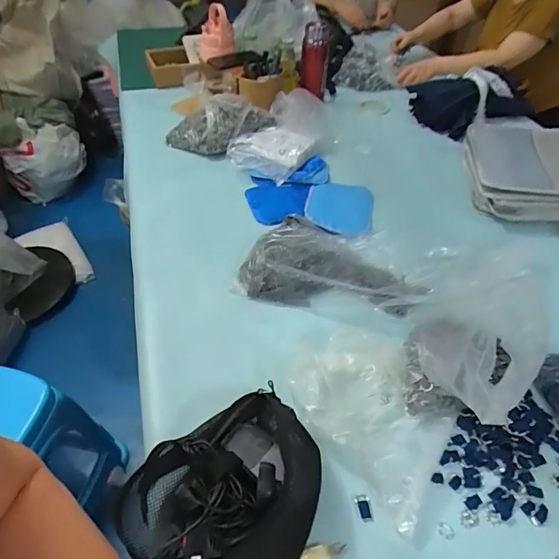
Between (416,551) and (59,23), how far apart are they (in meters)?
2.008

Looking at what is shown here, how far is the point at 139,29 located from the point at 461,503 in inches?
60.79

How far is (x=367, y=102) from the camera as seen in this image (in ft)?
4.211

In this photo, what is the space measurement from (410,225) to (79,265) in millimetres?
1272

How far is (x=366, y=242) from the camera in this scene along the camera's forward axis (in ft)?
2.741

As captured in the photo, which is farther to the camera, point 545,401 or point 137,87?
point 137,87

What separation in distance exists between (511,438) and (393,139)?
85.9cm

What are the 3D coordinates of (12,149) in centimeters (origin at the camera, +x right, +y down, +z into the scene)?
(-99.9, -48.5, 160.8)

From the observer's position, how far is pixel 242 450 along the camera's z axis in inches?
21.83

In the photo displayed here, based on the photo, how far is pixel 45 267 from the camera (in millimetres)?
1569

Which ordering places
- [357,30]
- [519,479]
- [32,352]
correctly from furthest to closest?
[357,30], [32,352], [519,479]

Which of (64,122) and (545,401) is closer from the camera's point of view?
(545,401)

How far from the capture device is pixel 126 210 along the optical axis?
1.433 m

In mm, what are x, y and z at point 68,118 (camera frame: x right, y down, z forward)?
(-840, -639, 1707)

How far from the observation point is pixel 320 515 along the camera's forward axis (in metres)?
0.560

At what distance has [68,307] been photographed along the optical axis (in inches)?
64.22

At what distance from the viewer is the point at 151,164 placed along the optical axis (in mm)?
1224

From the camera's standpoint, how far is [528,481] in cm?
58.1

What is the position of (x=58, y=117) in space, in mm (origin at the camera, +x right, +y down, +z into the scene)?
(-872, -641, 1696)

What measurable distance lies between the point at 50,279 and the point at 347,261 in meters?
1.295

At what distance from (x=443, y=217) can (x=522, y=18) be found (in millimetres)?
736

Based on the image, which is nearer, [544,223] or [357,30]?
[544,223]

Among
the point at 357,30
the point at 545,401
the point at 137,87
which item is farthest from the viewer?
the point at 357,30
